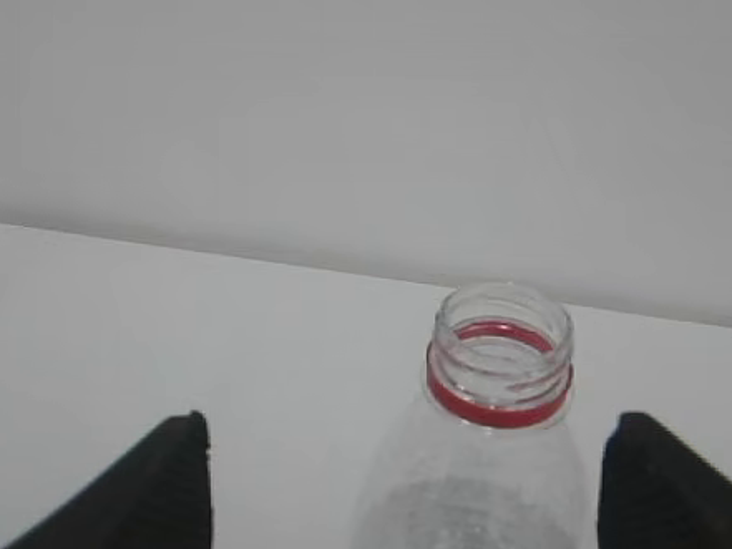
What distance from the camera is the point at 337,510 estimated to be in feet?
1.308

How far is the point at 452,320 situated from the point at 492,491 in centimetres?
3.8

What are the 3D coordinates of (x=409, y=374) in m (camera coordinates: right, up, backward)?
(0.026, -0.059, -0.482)

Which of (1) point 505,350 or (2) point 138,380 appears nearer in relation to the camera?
(1) point 505,350

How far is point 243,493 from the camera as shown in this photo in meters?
0.406

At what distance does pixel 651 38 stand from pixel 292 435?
294mm

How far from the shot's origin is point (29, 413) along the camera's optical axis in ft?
1.475

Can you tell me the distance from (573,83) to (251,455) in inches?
10.89

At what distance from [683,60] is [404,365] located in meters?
0.236

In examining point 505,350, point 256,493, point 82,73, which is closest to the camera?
point 505,350

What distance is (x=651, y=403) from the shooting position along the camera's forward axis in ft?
1.523

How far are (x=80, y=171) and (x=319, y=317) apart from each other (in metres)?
0.206

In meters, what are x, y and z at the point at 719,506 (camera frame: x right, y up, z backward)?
(0.038, -0.025, -0.087)

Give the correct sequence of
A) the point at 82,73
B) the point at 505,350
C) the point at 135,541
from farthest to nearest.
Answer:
the point at 82,73, the point at 505,350, the point at 135,541

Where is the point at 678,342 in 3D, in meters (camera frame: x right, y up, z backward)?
(0.199, -0.043, -0.512)

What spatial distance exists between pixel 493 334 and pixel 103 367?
35.3cm

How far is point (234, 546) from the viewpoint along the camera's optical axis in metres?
0.381

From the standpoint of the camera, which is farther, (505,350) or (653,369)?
(653,369)

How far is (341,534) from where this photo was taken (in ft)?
1.270

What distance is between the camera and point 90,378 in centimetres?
47.3

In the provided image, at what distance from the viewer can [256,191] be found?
22.17 inches

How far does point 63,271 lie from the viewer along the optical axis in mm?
559

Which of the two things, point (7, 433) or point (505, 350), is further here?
point (7, 433)
